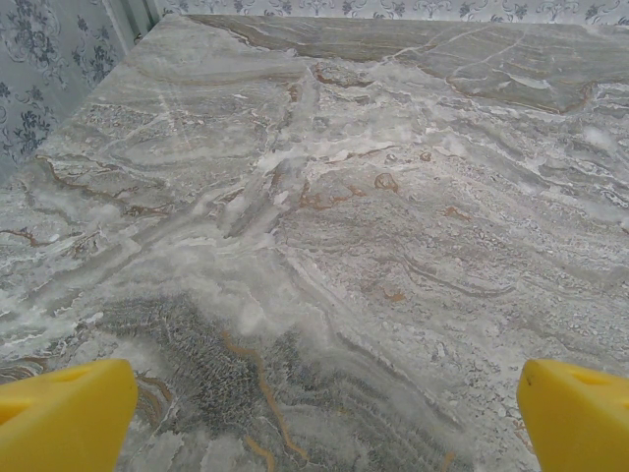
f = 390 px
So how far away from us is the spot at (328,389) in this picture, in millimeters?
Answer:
It's roughly 152 millimeters from the lens.
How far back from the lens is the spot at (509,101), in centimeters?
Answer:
Its depth is about 26.8 centimeters.
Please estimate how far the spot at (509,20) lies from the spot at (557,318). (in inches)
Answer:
About 12.8 inches apart.
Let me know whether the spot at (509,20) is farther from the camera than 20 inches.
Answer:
nope
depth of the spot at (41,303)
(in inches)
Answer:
The spot at (41,303) sits about 7.2 inches away.
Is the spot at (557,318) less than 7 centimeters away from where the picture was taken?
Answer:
nope
